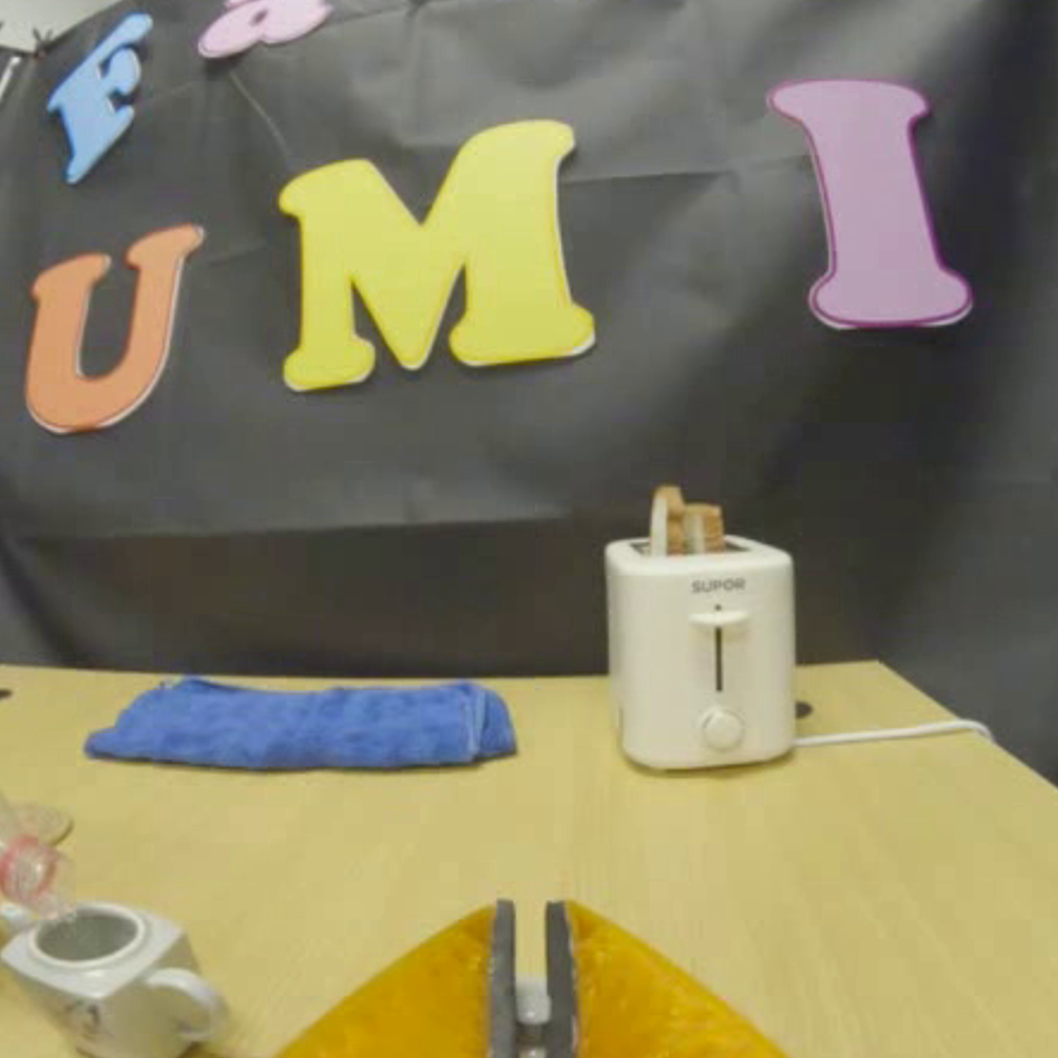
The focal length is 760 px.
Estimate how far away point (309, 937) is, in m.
0.30
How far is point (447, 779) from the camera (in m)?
0.51
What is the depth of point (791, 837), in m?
0.39
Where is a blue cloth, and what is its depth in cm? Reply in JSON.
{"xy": [302, 722], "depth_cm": 58.9}
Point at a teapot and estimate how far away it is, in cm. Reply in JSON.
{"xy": [108, 977], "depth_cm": 17.9}
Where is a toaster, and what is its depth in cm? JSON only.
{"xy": [700, 648], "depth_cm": 48.6}
